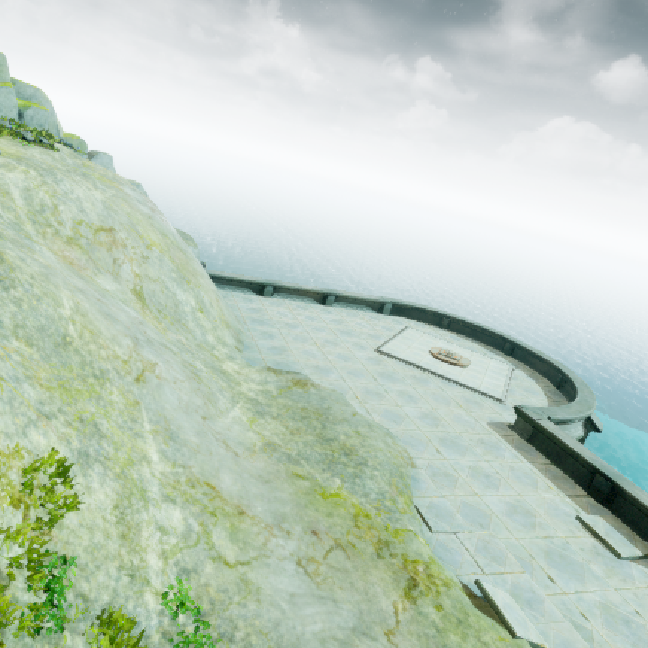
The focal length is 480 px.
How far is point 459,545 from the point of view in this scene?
37.6ft

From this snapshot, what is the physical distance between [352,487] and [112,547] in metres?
5.73

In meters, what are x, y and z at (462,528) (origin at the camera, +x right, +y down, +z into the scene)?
(3.17, 4.71, 11.96)

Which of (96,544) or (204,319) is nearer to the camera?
(96,544)

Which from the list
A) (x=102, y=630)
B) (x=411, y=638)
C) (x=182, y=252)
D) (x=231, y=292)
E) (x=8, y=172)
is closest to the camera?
(x=102, y=630)

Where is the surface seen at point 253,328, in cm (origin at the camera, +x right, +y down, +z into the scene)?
(-316, 11, 2087)

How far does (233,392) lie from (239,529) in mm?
5087

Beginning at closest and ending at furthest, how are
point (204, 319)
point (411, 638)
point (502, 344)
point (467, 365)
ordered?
point (411, 638)
point (204, 319)
point (467, 365)
point (502, 344)

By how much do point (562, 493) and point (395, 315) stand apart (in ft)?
50.3

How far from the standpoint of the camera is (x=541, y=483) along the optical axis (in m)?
15.3

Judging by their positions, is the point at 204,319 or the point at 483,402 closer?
the point at 204,319

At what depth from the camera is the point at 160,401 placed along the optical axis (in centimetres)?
1045

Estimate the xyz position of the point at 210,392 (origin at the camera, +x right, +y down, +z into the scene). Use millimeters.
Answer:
(-3002, 1735, 12429)

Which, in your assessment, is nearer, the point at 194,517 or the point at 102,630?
the point at 102,630

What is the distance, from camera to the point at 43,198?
43.0ft

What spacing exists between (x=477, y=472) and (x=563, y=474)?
3.42m

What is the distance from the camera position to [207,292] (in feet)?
61.2

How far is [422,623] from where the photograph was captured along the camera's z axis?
28.3 feet

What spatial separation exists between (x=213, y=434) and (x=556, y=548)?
874 cm

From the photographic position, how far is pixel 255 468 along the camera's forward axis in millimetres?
10931

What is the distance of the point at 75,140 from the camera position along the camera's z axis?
23.8 metres

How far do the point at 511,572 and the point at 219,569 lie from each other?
6.59m

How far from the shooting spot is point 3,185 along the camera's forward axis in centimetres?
1232
